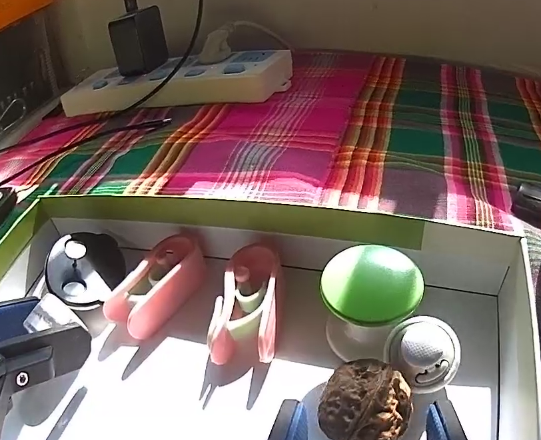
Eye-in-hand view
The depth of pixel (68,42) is 0.516 metres.
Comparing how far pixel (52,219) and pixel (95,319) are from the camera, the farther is pixel (52,219).
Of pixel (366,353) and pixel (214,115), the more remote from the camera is pixel (214,115).
